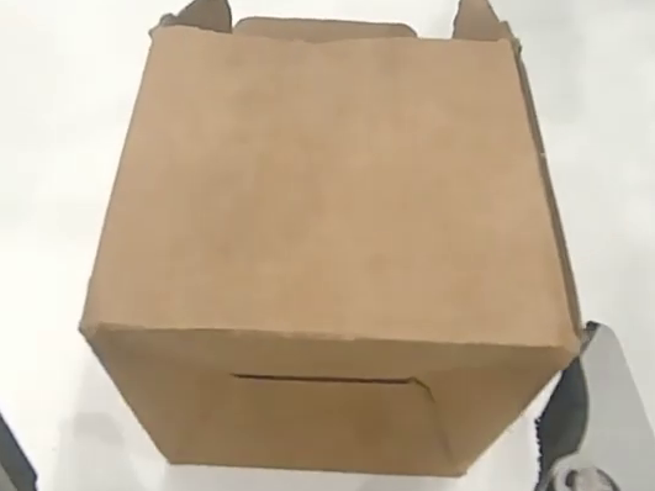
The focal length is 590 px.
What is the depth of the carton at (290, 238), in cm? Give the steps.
Real span ~ 8.6 cm
Edge pixels: (98, 246), (562, 228)
Span in the image = sqrt((562 - 98)**2 + (246 - 228)**2) = 464 px
Depth = focal length * real span / span in the image = 590 * 8.6 / 464 = 10.9 cm
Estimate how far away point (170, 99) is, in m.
0.131
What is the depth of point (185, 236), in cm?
11.0
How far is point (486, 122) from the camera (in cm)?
12.5
